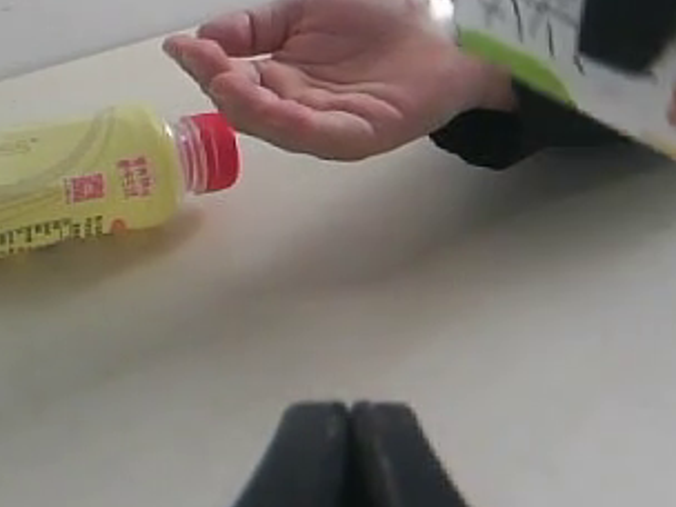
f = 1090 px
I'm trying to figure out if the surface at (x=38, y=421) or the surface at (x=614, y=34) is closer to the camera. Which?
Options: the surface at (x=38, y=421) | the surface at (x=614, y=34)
the surface at (x=614, y=34)
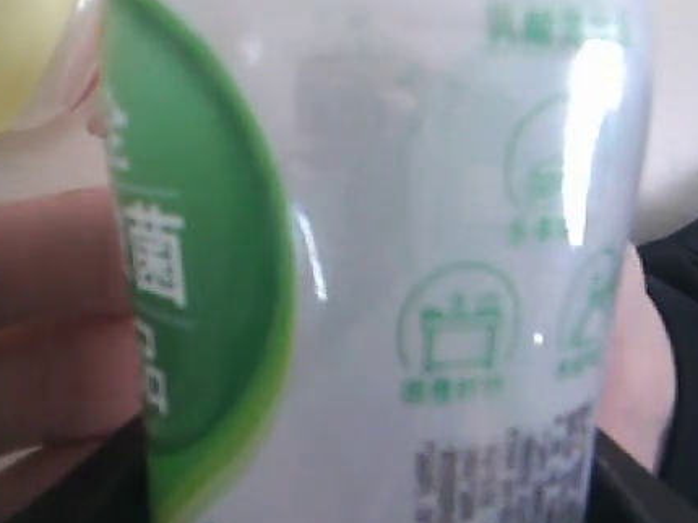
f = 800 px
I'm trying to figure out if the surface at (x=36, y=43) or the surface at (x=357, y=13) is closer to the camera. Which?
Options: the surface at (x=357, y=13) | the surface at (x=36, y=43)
the surface at (x=357, y=13)
